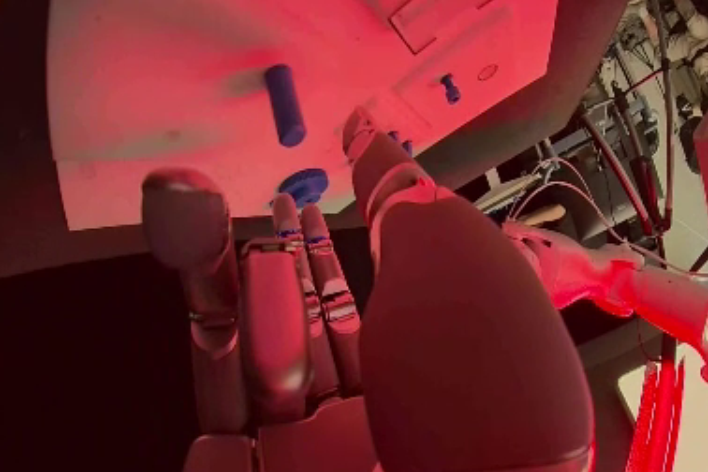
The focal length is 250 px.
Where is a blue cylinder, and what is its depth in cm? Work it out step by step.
Pixel: (280, 79)
Edge pixels: (275, 67), (295, 145)
Size in the image = sqrt((295 - 275)^2 + (145 - 67)^2) = 81 px
Real size ≈ 4.2 cm
Depth = focal length * real size / size in the image = 250 * 4.2 / 81 = 13.0 cm
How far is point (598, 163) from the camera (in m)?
1.110
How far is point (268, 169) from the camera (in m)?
0.228
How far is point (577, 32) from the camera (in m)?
0.204
